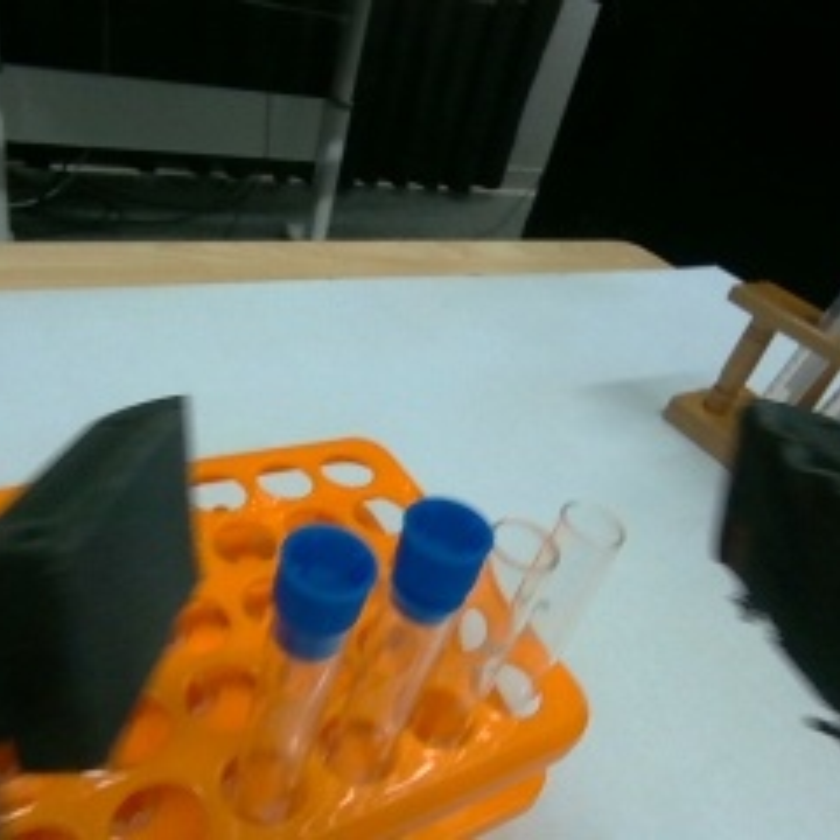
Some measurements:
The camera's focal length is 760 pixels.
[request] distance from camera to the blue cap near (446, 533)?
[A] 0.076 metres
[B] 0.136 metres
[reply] [B]
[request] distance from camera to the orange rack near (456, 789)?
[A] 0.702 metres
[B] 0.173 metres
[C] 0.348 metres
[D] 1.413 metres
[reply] [B]
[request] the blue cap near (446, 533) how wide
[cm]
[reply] 1.4 centimetres.
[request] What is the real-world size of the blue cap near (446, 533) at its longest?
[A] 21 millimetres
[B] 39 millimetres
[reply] [A]
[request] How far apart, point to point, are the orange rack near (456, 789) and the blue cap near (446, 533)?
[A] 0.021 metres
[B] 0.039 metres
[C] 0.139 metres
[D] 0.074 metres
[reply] [D]
